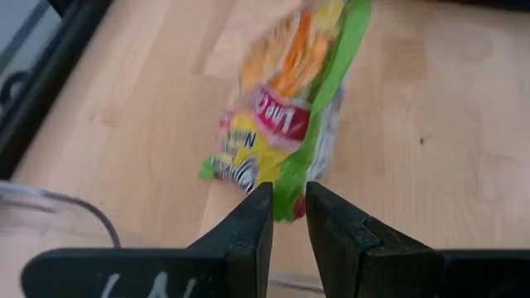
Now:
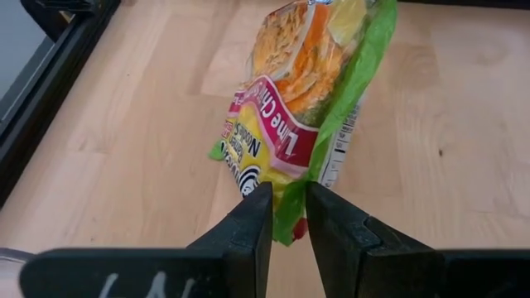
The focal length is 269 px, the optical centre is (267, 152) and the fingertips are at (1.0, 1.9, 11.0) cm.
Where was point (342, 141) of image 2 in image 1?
[332, 120]
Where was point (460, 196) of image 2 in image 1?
[435, 179]
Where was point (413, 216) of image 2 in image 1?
[392, 194]
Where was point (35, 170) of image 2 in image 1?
[47, 135]
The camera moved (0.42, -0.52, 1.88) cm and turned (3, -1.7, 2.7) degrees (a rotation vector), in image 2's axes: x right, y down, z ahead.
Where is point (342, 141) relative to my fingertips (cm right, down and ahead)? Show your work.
Match in image 1: (332, 120)
Lens distortion: small
Corrected for the turn = (332, 120) rotated by (-3, 1.7, -2.7) degrees = (339, 131)
Disparity in y = 131 - 141 = -10 px
Pixels from centre = 131 - 152 = -21 px
Depth = (focal length × move down - pixels from centre × move ahead) / disparity = (269 × (-0.52) - (-21) × 1.88) / (-10) = (-139.88 - (-39.48)) / (-10) = -100.4 / (-10) = 10.0 cm
Right of the camera = (x - centre x) × depth / focal length = (342 - 267) × 10.0 / 269 = 2.8 cm
Down from the camera = (y - centre y) × depth / focal length = (141 - 152) × 10.0 / 269 = -0.4 cm
Offset = (right, down, depth) - fingertips = (2.8, -0.4, 10.0) - (1.0, 1.9, 11.0) = (1.8, -2.3, -1.0) cm
Between the fingers? no
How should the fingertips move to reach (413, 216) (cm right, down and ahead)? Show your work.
Match in image 1: (392, 194)
Lens distortion: small
Corrected for the turn = (392, 194) rotated by (-3, 1.7, -2.7) degrees = (405, 203)
Disparity in y = 203 - 216 = -13 px
Pixels from centre = 203 - 152 = 51 px
Depth = (focal length × move down - pixels from centre × move ahead) / disparity = (269 × (-0.52) - 51 × 1.88) / (-13) = (-139.88 - 95.88) / (-13) = -235.76 / (-13) = 18.1 cm
Right of the camera = (x - centre x) × depth / focal length = (413 - 267) × 18.1 / 269 = 9.8 cm
Down from the camera = (y - centre y) × depth / focal length = (216 - 152) × 18.1 / 269 = 4.3 cm
Offset = (right, down, depth) - fingertips = (9.8, 4.3, 18.1) - (1.0, 1.9, 11.0) = (8.8, 2.4, 7.1) cm
Between the fingers? no
